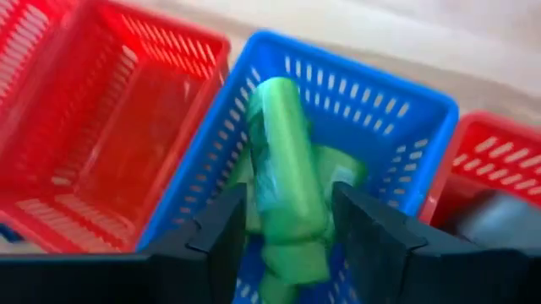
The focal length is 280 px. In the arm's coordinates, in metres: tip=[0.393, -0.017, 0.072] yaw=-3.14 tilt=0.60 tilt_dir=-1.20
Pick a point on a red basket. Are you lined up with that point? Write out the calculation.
Red basket: at (113, 71)
Spot straight below the gripper: (305, 199)
Offset right in the picture: about -0.152 m
Offset up in the picture: about 0.100 m
Picture right, in the arm's axes = (cos(yaw), sin(yaw)) = (cos(-3.14), sin(-3.14)) = (-1.000, -0.002)
Picture up, in the arm's axes = (-sin(yaw), cos(yaw)) = (0.002, -1.000)
Move = offset right * picture right + offset up * picture up = -0.152 * (-1.000, -0.002) + 0.100 * (0.002, -1.000) = (0.152, -0.100) m
New position = tip + move = (0.393, -0.017) + (0.152, -0.100) = (0.545, -0.117) m
Length of the move = sqrt(0.152^2 + (-0.100)^2) = 0.182 m
Lined up (within 0.02 m)? 0.182 >= 0.02, so no
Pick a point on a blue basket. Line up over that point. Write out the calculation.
Blue basket: at (380, 117)
Spot straight below the gripper: (305, 199)
Offset right in the picture: about 0.042 m
Offset up in the picture: about 0.048 m
Picture right, in the arm's axes = (cos(yaw), sin(yaw)) = (cos(-3.14), sin(-3.14)) = (-1.000, -0.002)
Picture up, in the arm's axes = (-sin(yaw), cos(yaw)) = (0.002, -1.000)
Move = offset right * picture right + offset up * picture up = 0.042 * (-1.000, -0.002) + 0.048 * (0.002, -1.000) = (-0.042, -0.048) m
New position = tip + move = (0.393, -0.017) + (-0.042, -0.048) = (0.351, -0.065) m
Length of the move = sqrt((-0.042)^2 + (-0.048)^2) = 0.064 m
Lined up before the move (within 0.02 m)? 0.064 >= 0.02, so no
